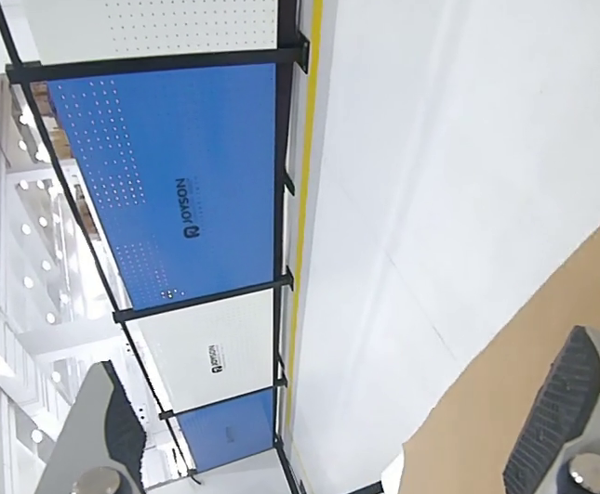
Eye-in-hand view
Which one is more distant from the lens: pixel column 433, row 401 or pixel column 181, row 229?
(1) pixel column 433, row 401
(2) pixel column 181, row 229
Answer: (2) pixel column 181, row 229
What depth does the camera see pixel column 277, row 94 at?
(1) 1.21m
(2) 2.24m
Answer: (2) 2.24m
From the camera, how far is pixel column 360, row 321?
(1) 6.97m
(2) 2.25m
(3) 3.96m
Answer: (2) 2.25m
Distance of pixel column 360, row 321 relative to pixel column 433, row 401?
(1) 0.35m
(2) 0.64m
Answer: (2) 0.64m
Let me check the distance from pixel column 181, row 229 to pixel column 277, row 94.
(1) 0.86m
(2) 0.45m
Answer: (1) 0.86m
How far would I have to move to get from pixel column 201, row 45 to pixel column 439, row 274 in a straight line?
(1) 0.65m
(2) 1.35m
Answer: (2) 1.35m
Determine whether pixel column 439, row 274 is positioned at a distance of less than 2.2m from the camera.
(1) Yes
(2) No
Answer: (1) Yes
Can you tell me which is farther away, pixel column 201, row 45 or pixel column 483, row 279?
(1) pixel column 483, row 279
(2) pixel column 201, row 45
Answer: (2) pixel column 201, row 45
